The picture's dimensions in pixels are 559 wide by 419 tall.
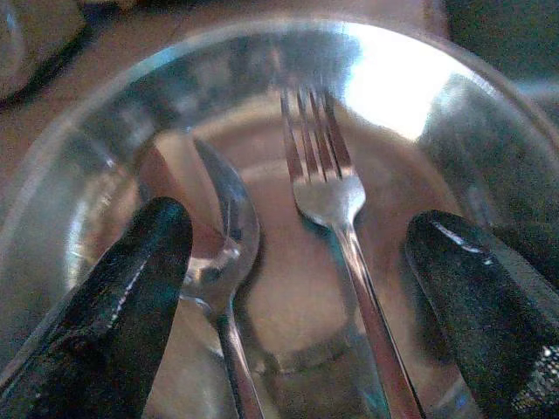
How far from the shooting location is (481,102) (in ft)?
0.39

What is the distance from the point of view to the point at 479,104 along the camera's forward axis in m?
0.12

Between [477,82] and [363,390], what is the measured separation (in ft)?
0.35

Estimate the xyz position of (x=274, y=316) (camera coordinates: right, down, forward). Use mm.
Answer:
(-3, 35, 117)

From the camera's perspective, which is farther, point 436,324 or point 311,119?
point 311,119

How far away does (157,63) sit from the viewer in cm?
14.1

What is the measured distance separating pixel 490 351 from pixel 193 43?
142 millimetres

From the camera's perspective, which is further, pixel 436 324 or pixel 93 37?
pixel 93 37

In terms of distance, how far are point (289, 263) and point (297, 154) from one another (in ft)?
0.14

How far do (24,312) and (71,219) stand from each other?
0.04 meters

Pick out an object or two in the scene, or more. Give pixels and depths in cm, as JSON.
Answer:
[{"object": "spoon", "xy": [223, 252], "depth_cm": 11.3}, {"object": "fork", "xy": [327, 188], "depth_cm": 12.8}]

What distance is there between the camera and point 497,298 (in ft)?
0.22

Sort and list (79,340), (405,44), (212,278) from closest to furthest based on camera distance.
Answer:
(79,340) < (212,278) < (405,44)

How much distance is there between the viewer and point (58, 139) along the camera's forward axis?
5.11 inches

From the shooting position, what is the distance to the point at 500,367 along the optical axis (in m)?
0.07

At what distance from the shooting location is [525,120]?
4.31 inches

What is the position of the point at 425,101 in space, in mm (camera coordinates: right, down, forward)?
(56, -42, 136)

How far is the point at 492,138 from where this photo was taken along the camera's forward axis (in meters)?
0.12
